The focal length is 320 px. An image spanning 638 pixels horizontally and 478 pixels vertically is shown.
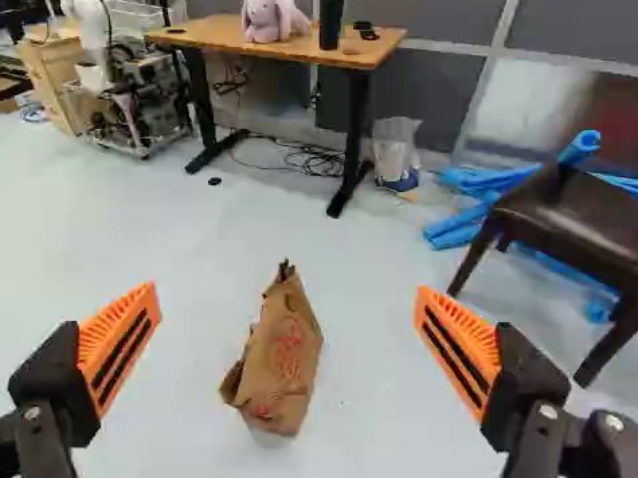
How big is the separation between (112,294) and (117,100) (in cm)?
101.2

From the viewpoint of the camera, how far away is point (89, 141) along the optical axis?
6.421 feet

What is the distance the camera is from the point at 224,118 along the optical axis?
7.082 feet

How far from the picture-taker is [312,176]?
178.5 cm

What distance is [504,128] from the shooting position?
5.336ft

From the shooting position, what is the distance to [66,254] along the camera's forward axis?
126.5cm

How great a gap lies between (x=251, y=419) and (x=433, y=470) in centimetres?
47.4

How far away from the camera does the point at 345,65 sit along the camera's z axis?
113.1 cm

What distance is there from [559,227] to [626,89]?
100.8 centimetres

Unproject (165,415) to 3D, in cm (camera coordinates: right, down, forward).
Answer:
(-42.7, 49.1, 88.0)

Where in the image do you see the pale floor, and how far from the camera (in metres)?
(24, 275), 1.173 metres

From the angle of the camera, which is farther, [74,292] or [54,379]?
[74,292]

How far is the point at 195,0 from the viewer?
5.809 feet

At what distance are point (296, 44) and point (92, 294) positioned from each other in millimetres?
1248

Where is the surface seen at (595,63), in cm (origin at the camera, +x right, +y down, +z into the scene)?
(112.8, -71.9, 135.6)

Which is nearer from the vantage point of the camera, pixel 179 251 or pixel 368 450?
pixel 368 450

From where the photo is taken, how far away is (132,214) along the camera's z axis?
1.466m

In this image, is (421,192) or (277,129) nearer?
(421,192)

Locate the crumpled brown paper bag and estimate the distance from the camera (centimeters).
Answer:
[281,356], 84.5 centimeters
